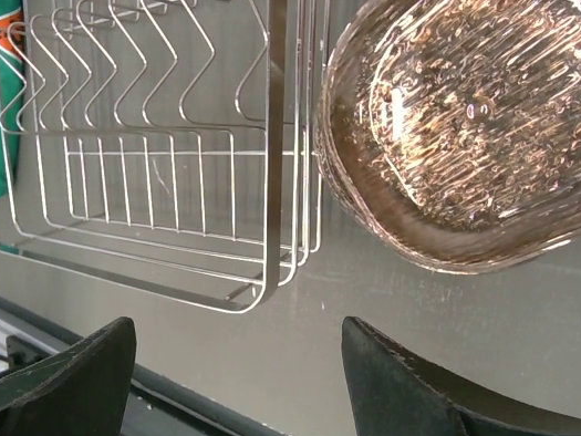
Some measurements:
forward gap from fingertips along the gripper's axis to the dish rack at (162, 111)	0.264 m.
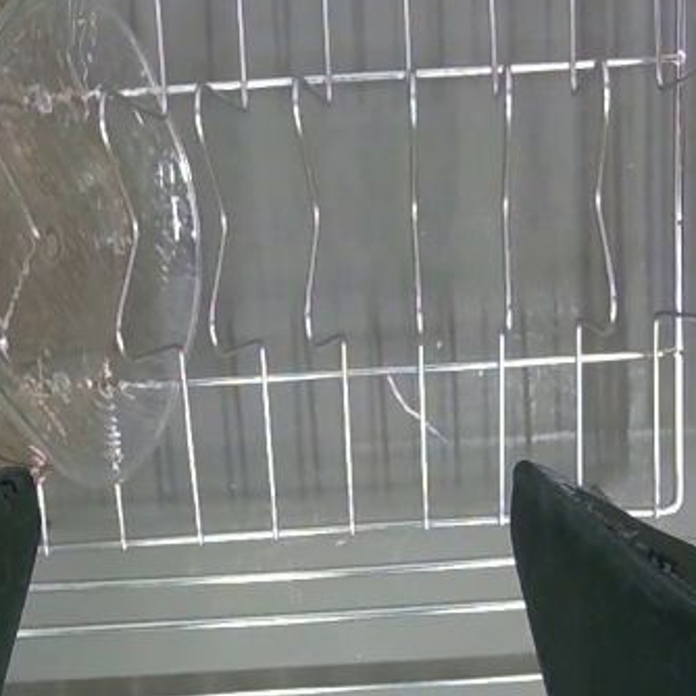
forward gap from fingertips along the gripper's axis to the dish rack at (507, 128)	0.204 m.
